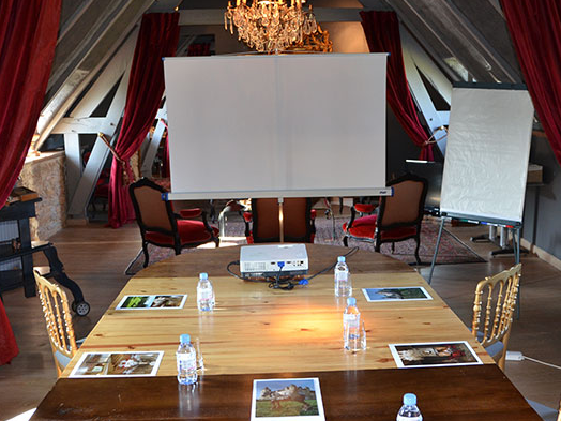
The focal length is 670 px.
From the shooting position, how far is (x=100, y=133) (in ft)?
27.5

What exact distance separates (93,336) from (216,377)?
2.09 ft

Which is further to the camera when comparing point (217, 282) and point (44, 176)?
point (44, 176)

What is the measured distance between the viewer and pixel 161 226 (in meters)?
5.78

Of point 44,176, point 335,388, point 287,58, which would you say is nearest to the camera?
point 335,388

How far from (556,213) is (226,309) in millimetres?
4446

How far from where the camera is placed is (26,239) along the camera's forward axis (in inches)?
204

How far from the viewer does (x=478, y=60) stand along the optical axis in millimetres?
6411

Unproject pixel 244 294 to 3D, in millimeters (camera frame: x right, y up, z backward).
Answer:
(-161, -378, -3064)

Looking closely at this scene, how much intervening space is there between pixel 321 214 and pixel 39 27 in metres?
5.76

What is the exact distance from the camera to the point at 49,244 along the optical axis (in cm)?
505

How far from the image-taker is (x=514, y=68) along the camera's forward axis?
5571 millimetres

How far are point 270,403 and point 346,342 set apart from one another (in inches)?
19.3

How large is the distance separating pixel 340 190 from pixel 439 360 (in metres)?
2.00

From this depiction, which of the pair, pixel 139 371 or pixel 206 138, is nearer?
pixel 139 371

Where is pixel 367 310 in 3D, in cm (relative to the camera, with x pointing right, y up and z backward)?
(36, -42, -280)

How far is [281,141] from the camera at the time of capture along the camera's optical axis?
411 cm

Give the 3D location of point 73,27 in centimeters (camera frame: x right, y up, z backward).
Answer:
(-171, 151, -566)

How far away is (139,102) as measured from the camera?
8042 millimetres

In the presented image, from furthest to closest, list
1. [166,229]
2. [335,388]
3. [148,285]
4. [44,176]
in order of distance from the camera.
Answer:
1. [44,176]
2. [166,229]
3. [148,285]
4. [335,388]

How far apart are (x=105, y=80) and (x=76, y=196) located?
1.50 meters

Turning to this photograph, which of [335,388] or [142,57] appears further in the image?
[142,57]

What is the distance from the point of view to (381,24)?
803 centimetres
